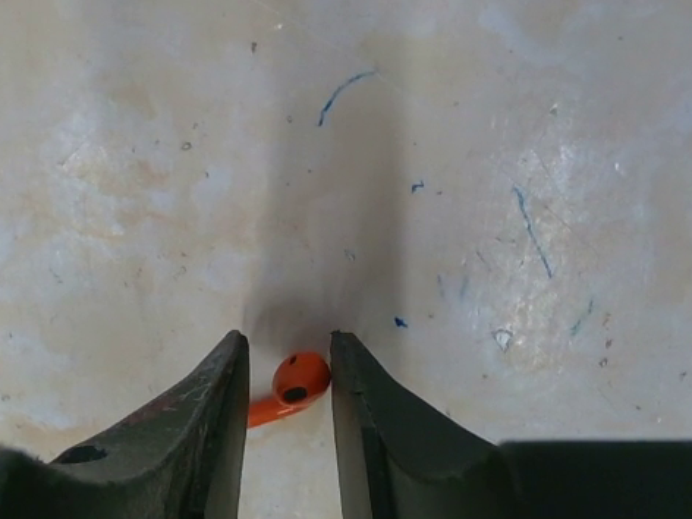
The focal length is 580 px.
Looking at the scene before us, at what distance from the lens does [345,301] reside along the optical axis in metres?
0.15

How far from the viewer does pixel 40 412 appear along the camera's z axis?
0.17 metres

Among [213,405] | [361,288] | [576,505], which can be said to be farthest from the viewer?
[361,288]

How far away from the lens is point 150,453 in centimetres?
7.1

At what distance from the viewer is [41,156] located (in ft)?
0.47

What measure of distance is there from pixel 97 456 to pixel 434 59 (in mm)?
103

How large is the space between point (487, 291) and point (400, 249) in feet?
0.08

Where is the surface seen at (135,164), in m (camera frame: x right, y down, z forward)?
(-0.053, -0.024, 0.141)

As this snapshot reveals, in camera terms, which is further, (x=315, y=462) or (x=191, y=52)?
(x=315, y=462)

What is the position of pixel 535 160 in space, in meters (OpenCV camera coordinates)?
(0.043, -0.022, 0.133)

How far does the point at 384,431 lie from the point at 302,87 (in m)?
0.08

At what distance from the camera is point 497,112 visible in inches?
5.14

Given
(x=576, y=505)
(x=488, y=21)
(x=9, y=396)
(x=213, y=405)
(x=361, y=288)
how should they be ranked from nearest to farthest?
(x=576, y=505)
(x=213, y=405)
(x=488, y=21)
(x=361, y=288)
(x=9, y=396)

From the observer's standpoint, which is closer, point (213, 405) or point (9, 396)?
point (213, 405)

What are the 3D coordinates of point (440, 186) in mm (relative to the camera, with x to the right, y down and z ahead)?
(22, -17, 137)

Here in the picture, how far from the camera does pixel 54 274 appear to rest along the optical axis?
0.501ft

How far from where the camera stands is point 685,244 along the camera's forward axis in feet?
0.45

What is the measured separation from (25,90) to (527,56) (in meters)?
0.12

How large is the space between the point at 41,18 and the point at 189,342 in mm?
89

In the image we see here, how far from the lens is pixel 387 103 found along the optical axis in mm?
132

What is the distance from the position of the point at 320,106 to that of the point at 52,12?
0.221 ft

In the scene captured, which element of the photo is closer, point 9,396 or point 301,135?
point 301,135

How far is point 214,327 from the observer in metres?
0.15
